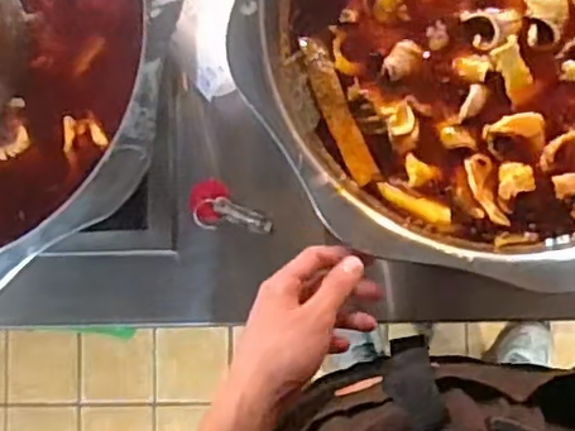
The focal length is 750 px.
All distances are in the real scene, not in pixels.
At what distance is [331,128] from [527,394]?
0.849 feet

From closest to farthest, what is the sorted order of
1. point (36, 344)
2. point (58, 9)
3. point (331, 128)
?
1. point (331, 128)
2. point (58, 9)
3. point (36, 344)

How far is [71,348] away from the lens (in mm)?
1511

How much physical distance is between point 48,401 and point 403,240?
46.57 inches

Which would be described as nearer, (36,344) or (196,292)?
(196,292)

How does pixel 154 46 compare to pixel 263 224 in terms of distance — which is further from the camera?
pixel 263 224

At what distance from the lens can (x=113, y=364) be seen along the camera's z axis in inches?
59.22

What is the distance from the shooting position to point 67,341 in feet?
4.94

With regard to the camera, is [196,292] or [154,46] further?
[196,292]

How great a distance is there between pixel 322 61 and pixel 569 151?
199 mm

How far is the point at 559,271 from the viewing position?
51.2cm

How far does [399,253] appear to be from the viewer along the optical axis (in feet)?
1.72

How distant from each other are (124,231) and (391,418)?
32.8 centimetres

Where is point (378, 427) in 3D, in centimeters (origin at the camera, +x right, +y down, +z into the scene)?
(5.1, 12.0, 42.0)

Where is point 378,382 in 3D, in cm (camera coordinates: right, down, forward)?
(5.5, 10.1, 44.9)

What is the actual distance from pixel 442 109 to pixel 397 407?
0.803 feet

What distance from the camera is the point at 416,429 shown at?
1.319 feet

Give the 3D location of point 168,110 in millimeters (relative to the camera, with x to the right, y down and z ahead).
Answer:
(-103, -92, 671)

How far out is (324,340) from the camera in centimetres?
48.5

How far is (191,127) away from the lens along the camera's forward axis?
673 millimetres

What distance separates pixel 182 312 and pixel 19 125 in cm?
20.3

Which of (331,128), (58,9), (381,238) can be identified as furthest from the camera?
(58,9)

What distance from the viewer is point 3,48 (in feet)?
2.02
